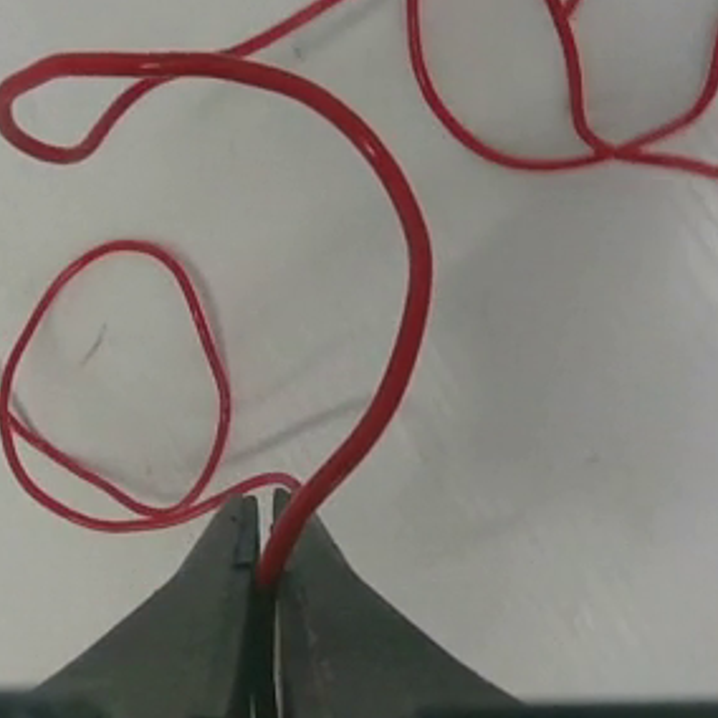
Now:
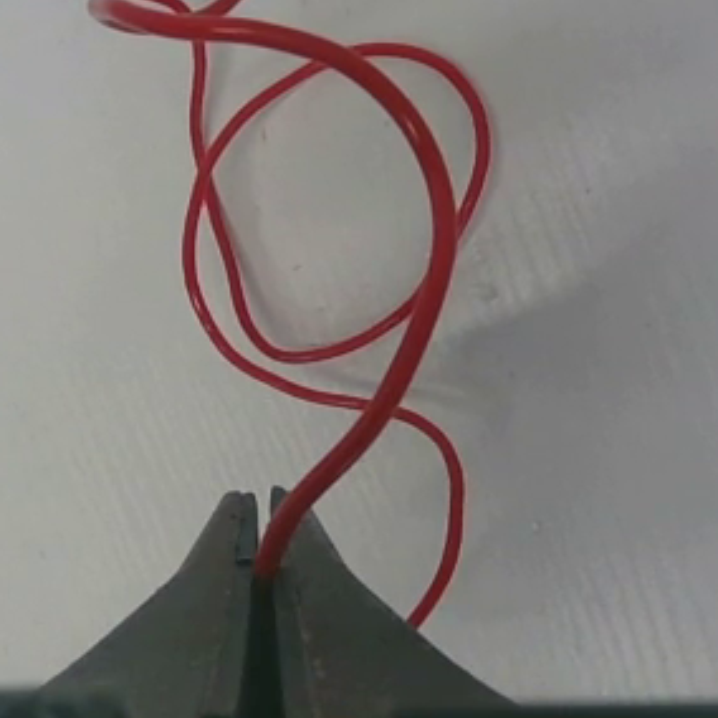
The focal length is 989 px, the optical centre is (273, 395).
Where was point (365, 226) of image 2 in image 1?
hidden
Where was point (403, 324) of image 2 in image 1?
hidden
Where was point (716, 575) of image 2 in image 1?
out of view
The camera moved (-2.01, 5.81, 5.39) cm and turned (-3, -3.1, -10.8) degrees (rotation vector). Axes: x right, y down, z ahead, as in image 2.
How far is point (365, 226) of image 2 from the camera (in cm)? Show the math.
In image 1: hidden, so can't triangulate
Depth by eye: about 21.7 cm
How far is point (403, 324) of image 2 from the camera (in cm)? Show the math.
In image 1: hidden, so can't triangulate
Depth by eye: about 21.7 cm
